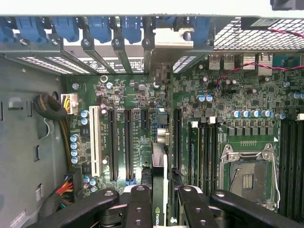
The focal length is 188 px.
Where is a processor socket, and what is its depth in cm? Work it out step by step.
Location: (247, 178)
Edge pixels: (220, 176), (276, 176)
Span in the image = 276 - 220 = 56 px
Actual span ≈ 7.6 cm
Depth = focal length * actual span / span in the image = 188 * 7.6 / 56 = 25.5 cm
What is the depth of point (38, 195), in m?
0.177
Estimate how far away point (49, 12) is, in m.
0.082
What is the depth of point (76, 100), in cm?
22.4
